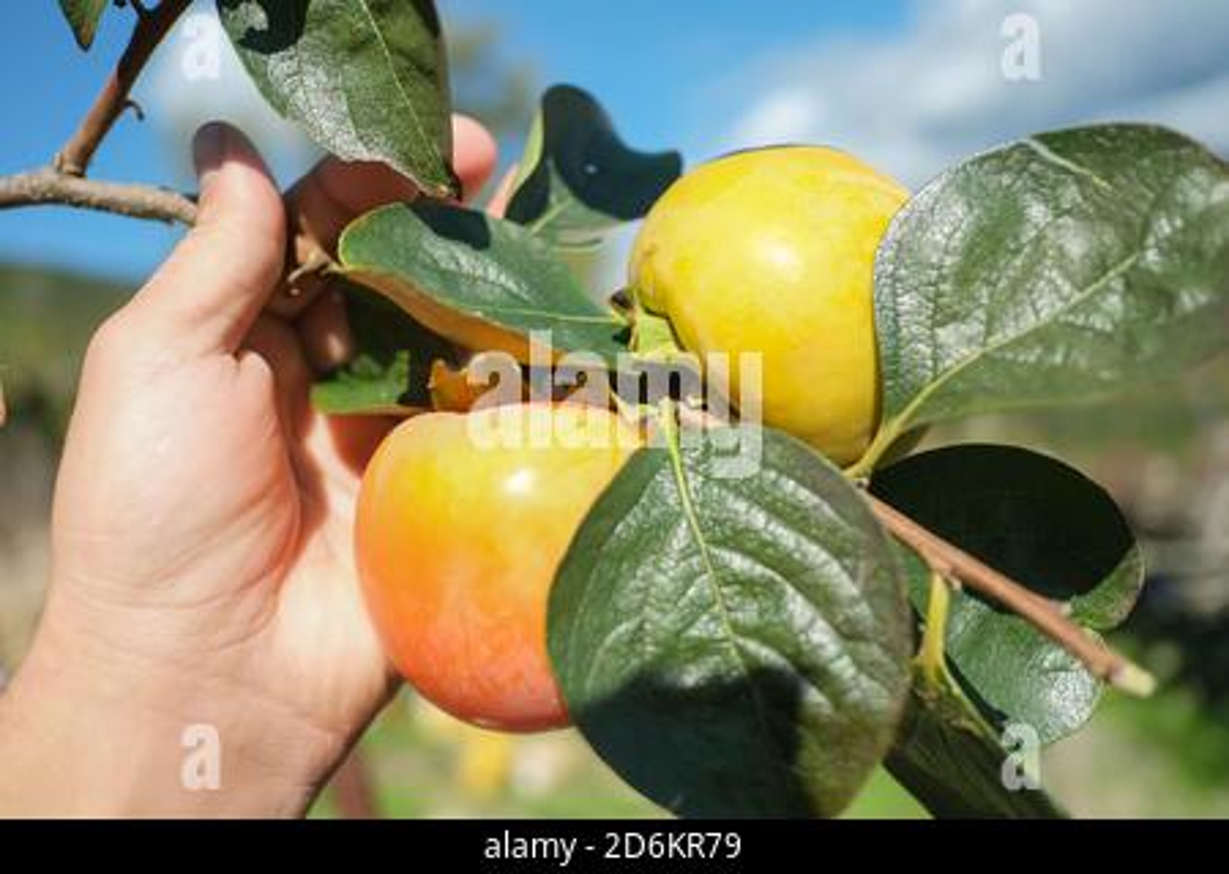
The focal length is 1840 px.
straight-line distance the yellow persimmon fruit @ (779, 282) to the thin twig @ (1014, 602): 87 millimeters
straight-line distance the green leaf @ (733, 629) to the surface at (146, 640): 197 millimeters
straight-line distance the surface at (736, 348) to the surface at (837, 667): 81 millimeters
